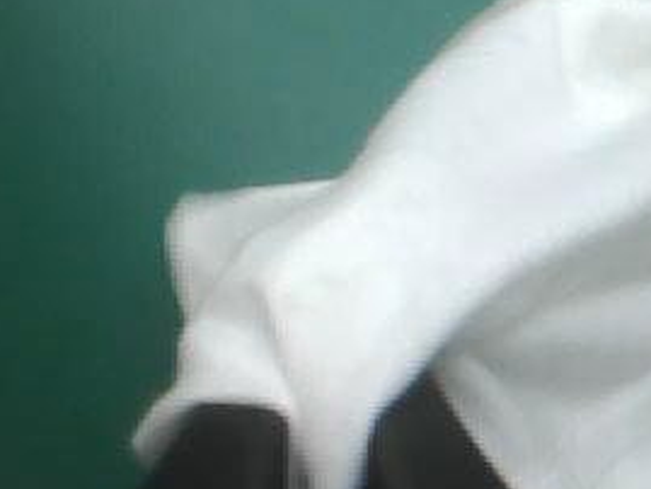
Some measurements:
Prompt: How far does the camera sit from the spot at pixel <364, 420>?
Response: around 100 millimetres

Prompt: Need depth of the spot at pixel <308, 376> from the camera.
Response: around 105 millimetres

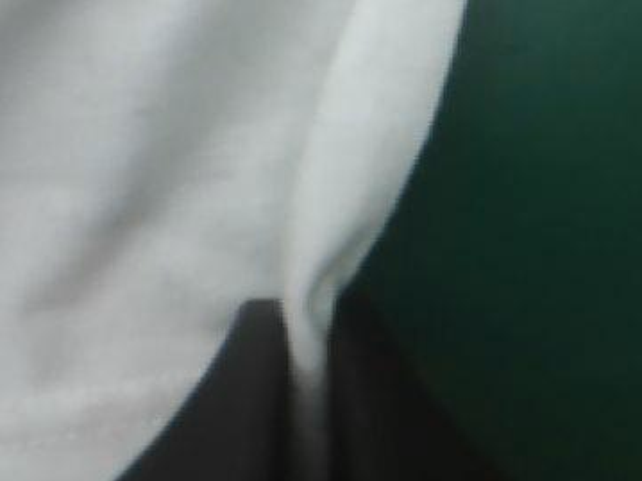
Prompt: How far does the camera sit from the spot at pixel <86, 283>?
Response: around 110 millimetres

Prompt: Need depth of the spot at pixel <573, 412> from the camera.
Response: around 127 millimetres

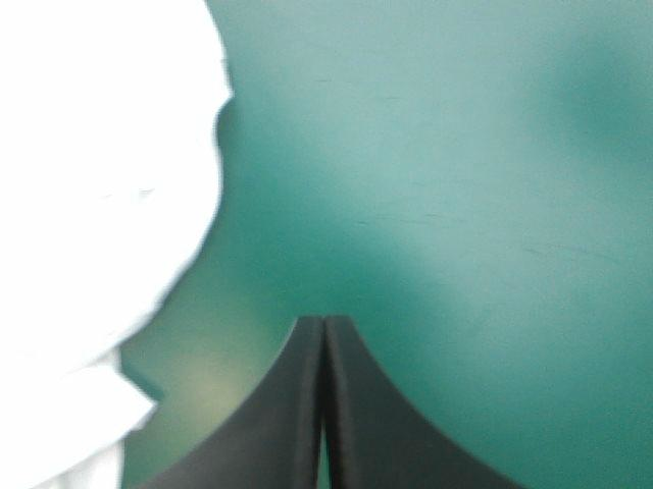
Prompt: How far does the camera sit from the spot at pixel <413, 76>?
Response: around 305 millimetres

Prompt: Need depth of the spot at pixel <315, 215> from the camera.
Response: around 304 millimetres

